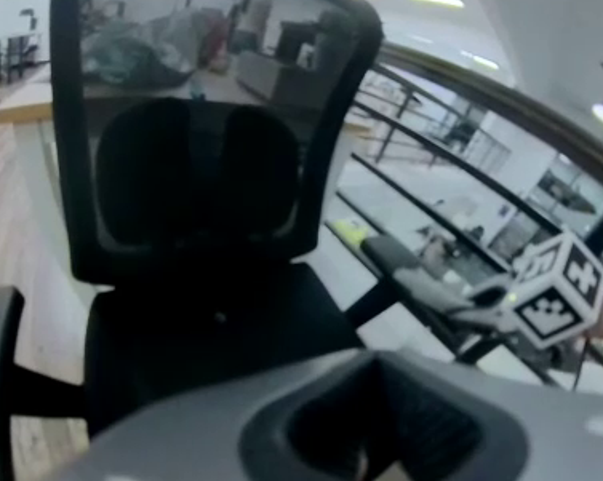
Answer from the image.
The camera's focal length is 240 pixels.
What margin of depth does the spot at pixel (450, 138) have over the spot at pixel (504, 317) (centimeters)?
approximately 293.5 cm
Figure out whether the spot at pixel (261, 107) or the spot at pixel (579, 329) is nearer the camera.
the spot at pixel (579, 329)
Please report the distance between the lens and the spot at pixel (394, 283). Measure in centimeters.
approximately 35.6 cm
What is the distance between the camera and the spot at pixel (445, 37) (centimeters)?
approximately 301.6 cm
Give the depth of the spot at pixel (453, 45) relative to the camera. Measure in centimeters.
approximately 298.3 cm
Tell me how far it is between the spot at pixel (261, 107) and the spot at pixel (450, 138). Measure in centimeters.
approximately 393.3 cm
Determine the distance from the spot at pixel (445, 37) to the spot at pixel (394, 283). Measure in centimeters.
approximately 521.1 cm
